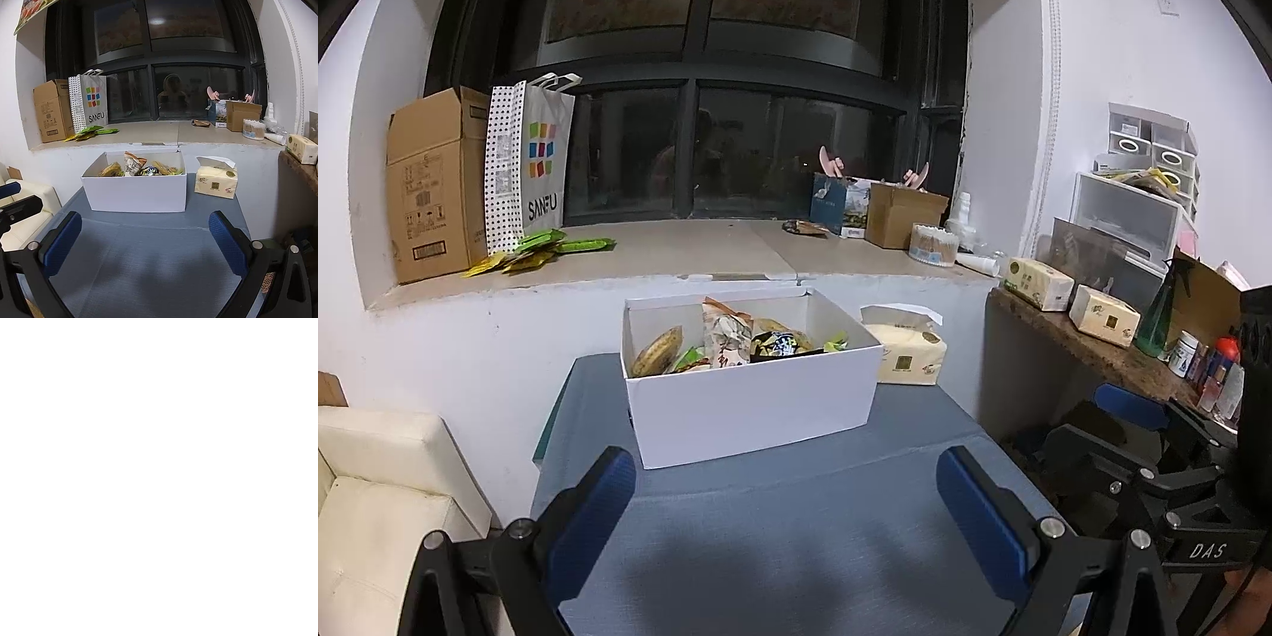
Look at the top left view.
From the tissue pack located at (216, 180) to the point at (48, 96) it is 0.996 meters.
Of the tissue pack located at (216, 180) and the point at (48, 96), the more remote from the camera is the point at (48, 96).
Given the point at (169, 93) and the point at (91, 214), the farther one from the lens is the point at (169, 93).
Measured from the camera, the closer of the point at (22, 130) and the point at (240, 95) is the point at (22, 130).
Of the point at (128, 143) and the point at (14, 169), nearest the camera position is the point at (128, 143).
The distance separating the point at (128, 143) and the point at (240, 95) is roughly 0.903 meters.
